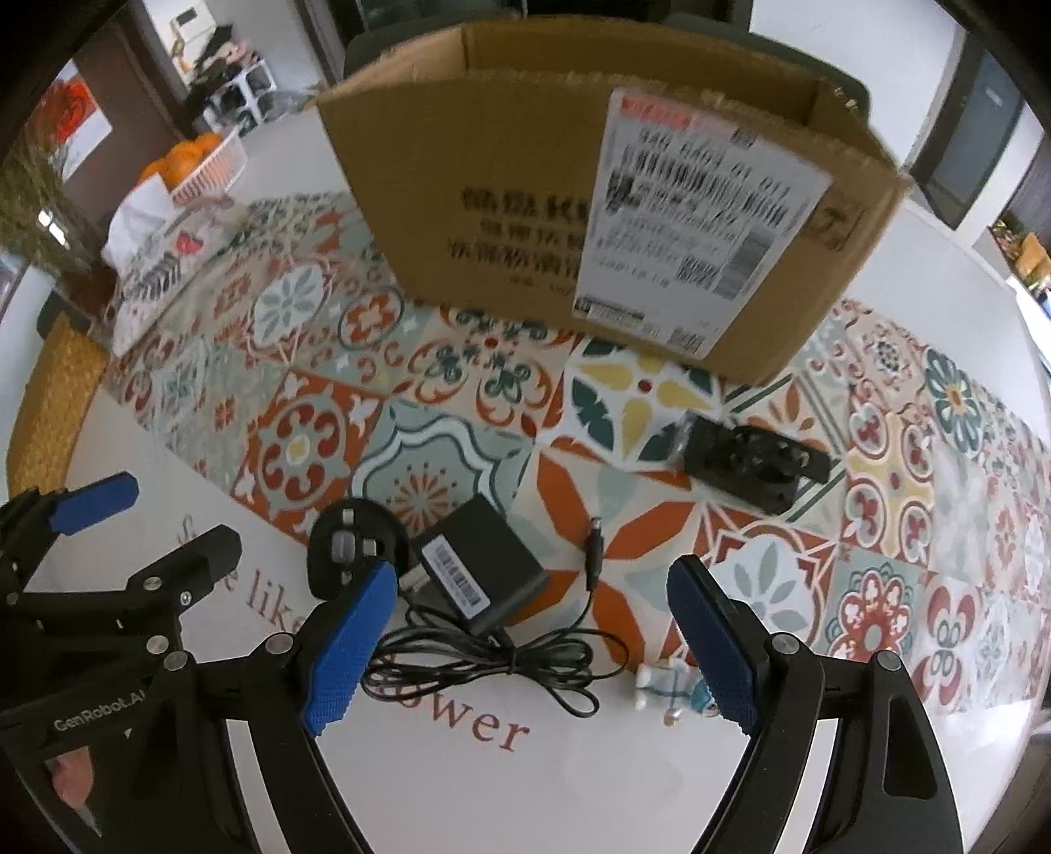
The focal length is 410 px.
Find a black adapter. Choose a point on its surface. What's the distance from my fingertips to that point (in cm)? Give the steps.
Where the fingertips would meet: at (534, 564), depth ≈ 12.9 cm
Black adapter: at (483, 570), depth ≈ 16.3 cm
Forward = object depth − fingertip depth = 16.3 − 12.9 = 3.4 cm
Right of the fingertips ≈ -2.1 cm
Down from the fingertips ≈ 1.3 cm
Straight-line distance = √(forward² + right² + down²) = √(3.4² + (-2.1)² + 1.3²) = 4.2 cm
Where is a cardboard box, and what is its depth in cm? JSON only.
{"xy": [468, 137], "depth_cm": 11.8}
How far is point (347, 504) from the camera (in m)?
0.186
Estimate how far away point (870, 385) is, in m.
0.205
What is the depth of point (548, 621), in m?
0.184
